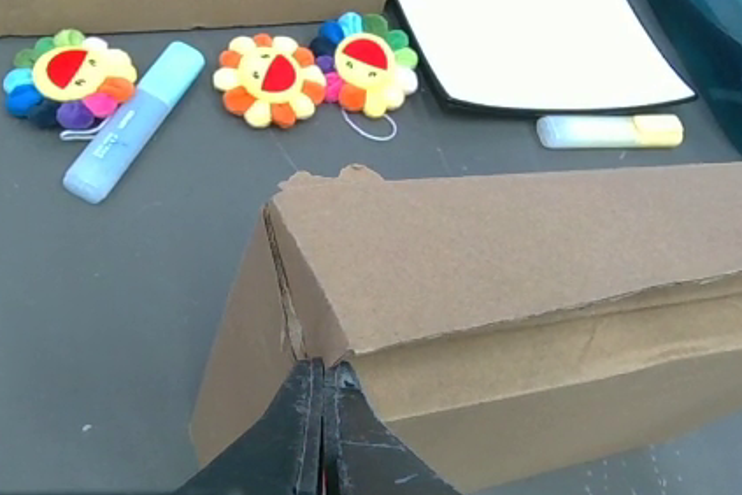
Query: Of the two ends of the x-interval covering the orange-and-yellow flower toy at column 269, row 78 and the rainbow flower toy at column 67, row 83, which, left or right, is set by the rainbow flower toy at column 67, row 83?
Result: left
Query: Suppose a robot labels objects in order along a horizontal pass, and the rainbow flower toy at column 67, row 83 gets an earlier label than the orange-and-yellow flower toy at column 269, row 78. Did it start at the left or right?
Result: left
